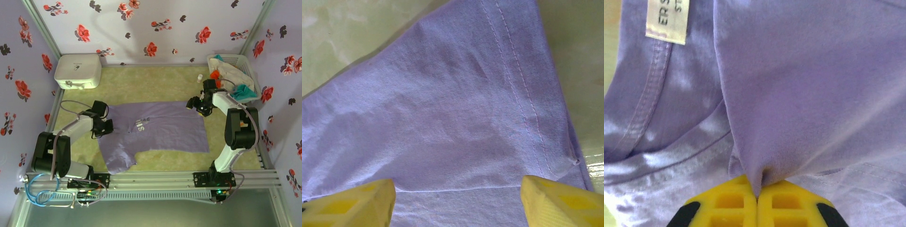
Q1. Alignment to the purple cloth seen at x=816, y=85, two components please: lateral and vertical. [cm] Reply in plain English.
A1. Lining the jaws up with the purple cloth seen at x=816, y=85 requires a translation of 2.9 centimeters right and 3.9 centimeters up.

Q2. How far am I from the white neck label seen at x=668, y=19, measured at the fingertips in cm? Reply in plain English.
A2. Distance from the fingertips to the white neck label seen at x=668, y=19: 8.2 centimeters.

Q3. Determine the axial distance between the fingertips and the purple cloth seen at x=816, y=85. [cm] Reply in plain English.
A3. The along-axis distance from the fingertips to the purple cloth seen at x=816, y=85 works out to 2.0 centimeters.

